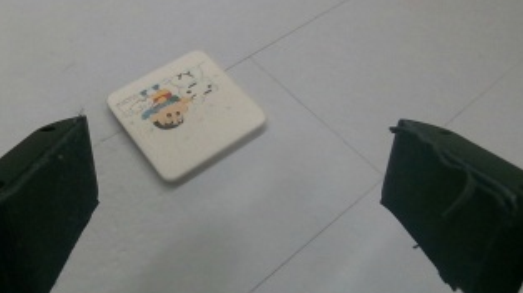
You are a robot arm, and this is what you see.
Question: How wide does the hand have to open to take the card?
Answer: 2.2 inches

